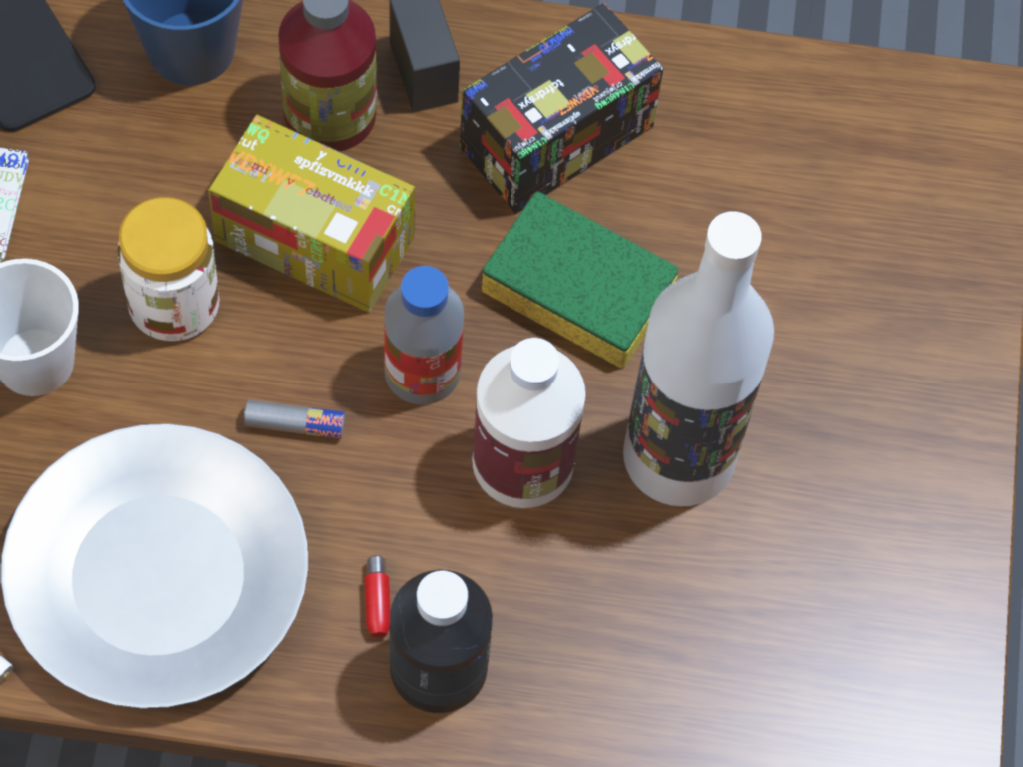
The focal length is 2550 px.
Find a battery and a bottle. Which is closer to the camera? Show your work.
Battery: pixel (294, 418), depth ≈ 168.9 cm
Bottle: pixel (440, 640), depth ≈ 153.5 cm
Compare the depths: 153.5 < 168.9
Answer: bottle
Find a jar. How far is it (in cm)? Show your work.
Position in the image: (168, 269)
Opposite edges: (122, 274), (214, 263)
Span in the image = √((214 - 122)² + (274 - 263)²) = 93 px
Actual span ≈ 6.0 cm
Depth = focal length × actual span / span in the image = 2550 × 6.0 / 93 = 164.5 cm
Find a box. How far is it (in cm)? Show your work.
Position in the image: (312, 213)
Opposite edges: (220, 169), (403, 254)
Span in the image = √((403 - 220)² + (254 - 169)²) = 202 px
Actual span ≈ 13.9 cm
Depth = focal length × actual span / span in the image = 2550 × 13.9 / 202 = 175.5 cm
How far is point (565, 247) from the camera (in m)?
1.739
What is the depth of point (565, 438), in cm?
160.9
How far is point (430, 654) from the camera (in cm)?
154.0
